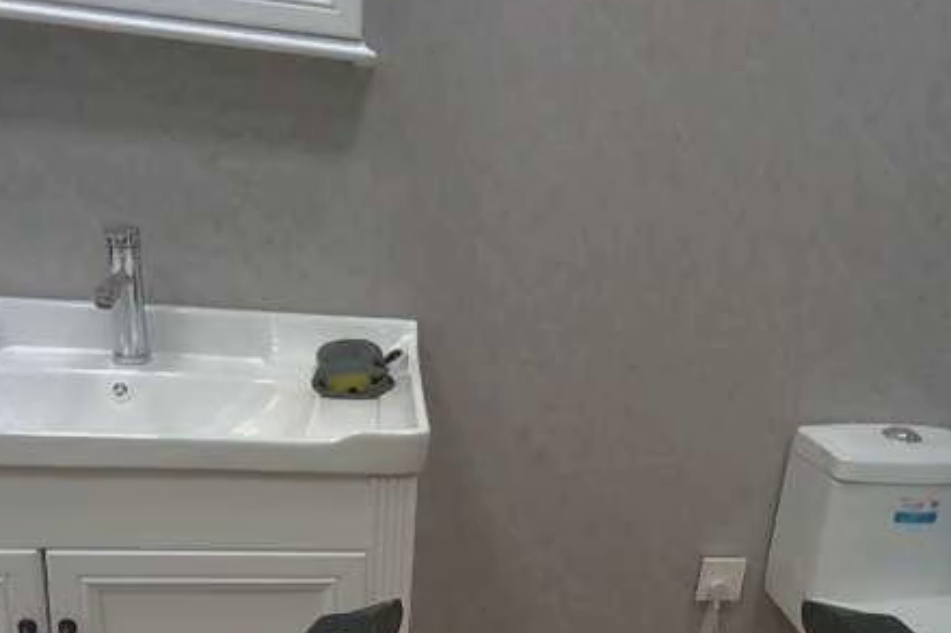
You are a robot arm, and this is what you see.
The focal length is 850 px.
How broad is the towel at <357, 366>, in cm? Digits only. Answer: 10.4
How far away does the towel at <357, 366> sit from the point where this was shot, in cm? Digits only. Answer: 113.6
